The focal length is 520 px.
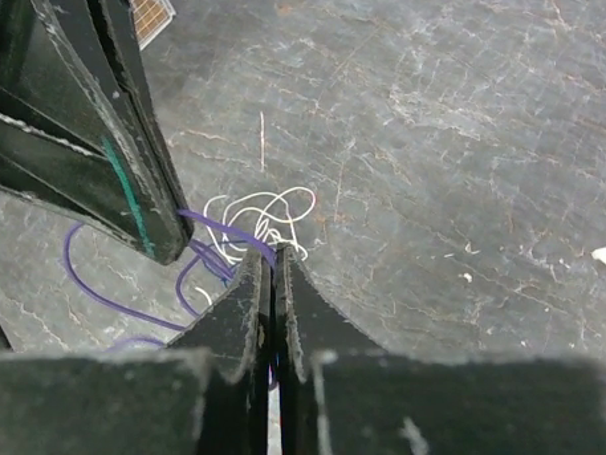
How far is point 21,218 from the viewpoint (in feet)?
1.748

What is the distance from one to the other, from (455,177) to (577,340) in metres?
0.162

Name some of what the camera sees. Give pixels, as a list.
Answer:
- purple cable [78, 283]

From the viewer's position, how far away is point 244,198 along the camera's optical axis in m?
0.495

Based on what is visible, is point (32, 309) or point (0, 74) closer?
point (0, 74)

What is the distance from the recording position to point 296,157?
1.649ft

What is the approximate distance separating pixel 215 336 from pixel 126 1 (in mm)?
113

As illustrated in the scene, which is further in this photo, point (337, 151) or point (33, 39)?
point (337, 151)

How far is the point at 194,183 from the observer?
1.678ft

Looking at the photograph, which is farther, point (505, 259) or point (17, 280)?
point (17, 280)

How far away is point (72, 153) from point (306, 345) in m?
0.104

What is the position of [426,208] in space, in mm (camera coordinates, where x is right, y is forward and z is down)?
(108, 463, -17)

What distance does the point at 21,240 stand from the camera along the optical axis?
1.717 ft

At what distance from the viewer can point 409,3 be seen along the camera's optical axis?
0.542m

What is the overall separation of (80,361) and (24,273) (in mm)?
546

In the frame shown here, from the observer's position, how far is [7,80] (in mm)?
140

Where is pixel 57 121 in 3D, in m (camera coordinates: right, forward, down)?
(-0.071, 0.144, -0.030)

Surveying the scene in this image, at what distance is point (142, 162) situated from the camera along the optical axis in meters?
0.147
